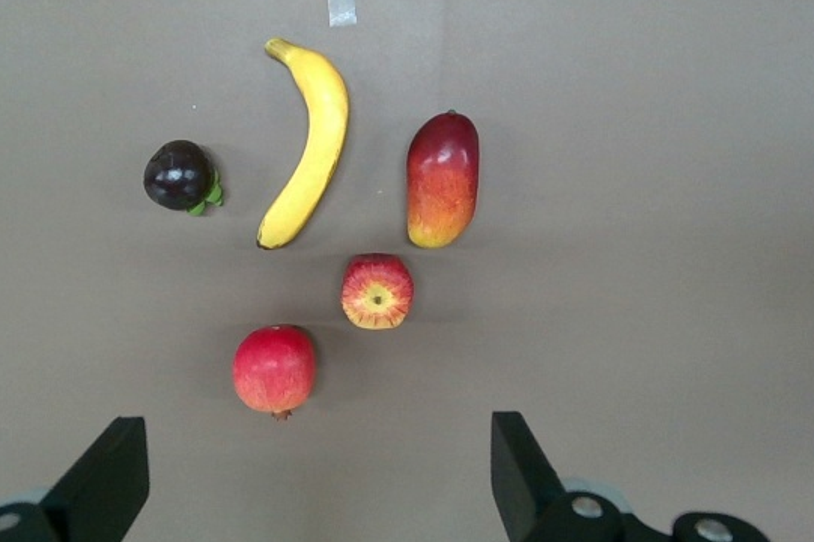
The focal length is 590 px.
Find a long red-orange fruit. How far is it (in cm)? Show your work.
Pixel: (443, 151)
Endpoints: (443, 113), (443, 246)
Apparent size = 246 - 113 = 133 px
Actual size ≈ 11.6 cm
Depth = focal length * actual size / apparent size = 590 * 11.6 / 133 = 51.5 cm
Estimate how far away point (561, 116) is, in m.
0.538
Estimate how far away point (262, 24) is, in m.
0.531
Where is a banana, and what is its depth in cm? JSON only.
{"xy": [319, 83], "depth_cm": 50.7}
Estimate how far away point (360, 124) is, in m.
0.544
